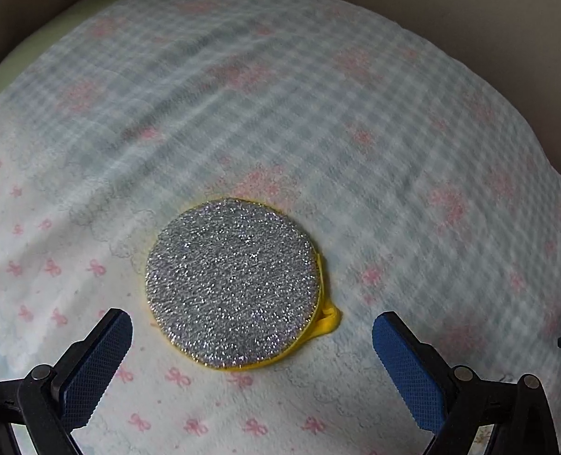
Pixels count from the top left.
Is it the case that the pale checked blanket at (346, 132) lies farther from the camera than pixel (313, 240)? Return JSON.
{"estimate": true}

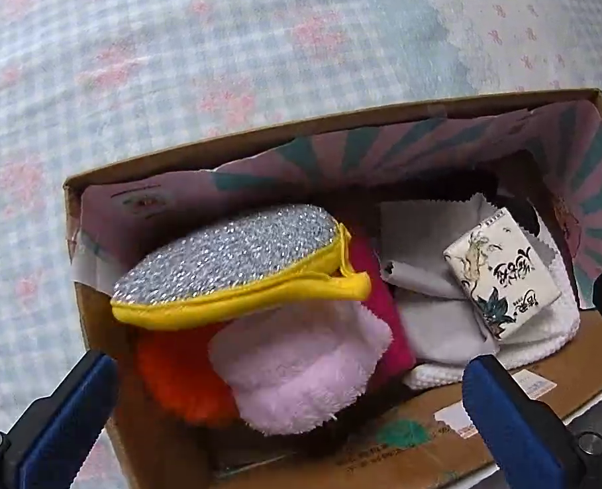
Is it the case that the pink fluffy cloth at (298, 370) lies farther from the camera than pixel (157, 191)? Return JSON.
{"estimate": false}

